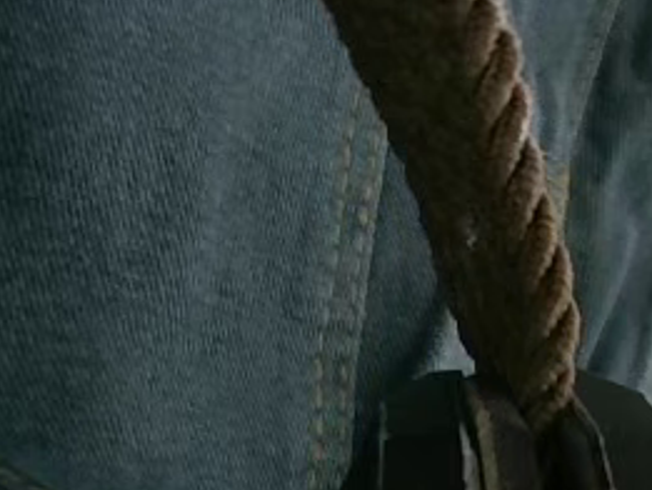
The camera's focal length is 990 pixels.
What's the distance to pixel (1, 328) from the camera position (cm)? Use a full sentence.
Pixel (1, 328) lies at roughly 12 centimetres from the camera.

Give me the depth of pixel (633, 58). Report lengths in cm. Use a full sentence.
From the viewpoint of this photo, pixel (633, 58) is 24 centimetres away.

Camera distance of pixel (58, 128) (cm)? Use a full sentence.
The range from the camera to pixel (58, 128) is 12 centimetres.

Camera-to-pixel (211, 268) range (cm)? Use a full sentence.
The camera is separated from pixel (211, 268) by 14 centimetres.

How far is pixel (176, 266) from me, looking through this camera (cm)? Use a full sentence.
Pixel (176, 266) has a depth from the camera of 14 centimetres.

So how far away from us is pixel (88, 193) in this picture (cm)? Use a full sentence.
Pixel (88, 193) has a depth from the camera of 13 centimetres.

Estimate the distance between the camera and pixel (23, 366). Report lengths in cm. Use a full sentence.
The camera is separated from pixel (23, 366) by 12 centimetres.

